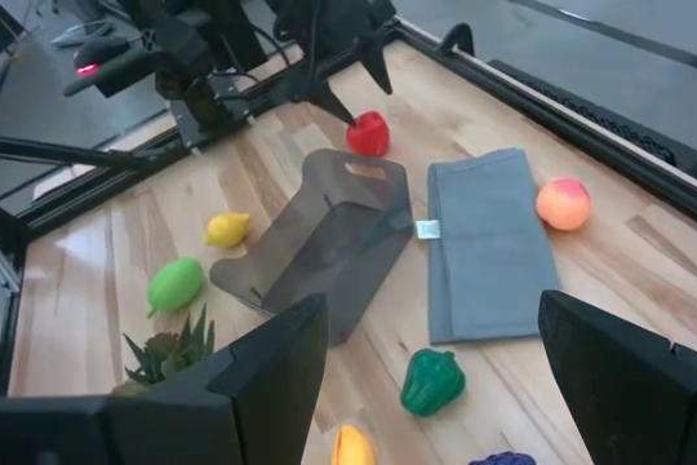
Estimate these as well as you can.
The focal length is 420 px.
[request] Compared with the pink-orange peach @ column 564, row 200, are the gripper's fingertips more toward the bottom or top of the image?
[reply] bottom
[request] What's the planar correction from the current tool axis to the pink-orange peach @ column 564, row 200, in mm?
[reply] right by 154 millimeters / down by 57 millimeters
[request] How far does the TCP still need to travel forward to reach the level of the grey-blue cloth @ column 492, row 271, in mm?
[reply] 276 millimeters
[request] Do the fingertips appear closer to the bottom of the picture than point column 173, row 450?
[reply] no
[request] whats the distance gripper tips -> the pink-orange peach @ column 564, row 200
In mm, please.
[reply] 339 millimeters
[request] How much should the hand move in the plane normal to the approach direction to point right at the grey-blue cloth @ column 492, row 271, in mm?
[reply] right by 84 millimeters / down by 123 millimeters
